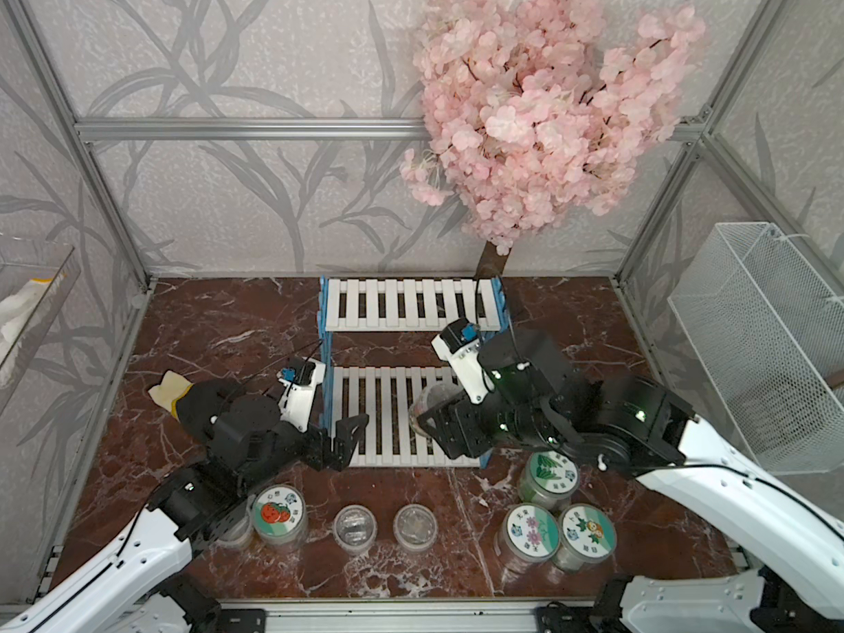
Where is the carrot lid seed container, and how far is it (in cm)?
(587, 532), 76.8 cm
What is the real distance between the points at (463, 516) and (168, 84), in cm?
92.8
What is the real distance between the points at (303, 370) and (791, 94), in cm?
87.8
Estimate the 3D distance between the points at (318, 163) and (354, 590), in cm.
79.4
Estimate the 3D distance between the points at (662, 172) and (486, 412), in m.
0.816
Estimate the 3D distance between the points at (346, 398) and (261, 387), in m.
0.180
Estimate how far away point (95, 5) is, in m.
0.813
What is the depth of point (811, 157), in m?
0.771
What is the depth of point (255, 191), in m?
1.092
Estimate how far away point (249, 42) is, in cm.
86.3
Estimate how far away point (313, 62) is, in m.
0.890
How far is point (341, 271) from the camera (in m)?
1.244
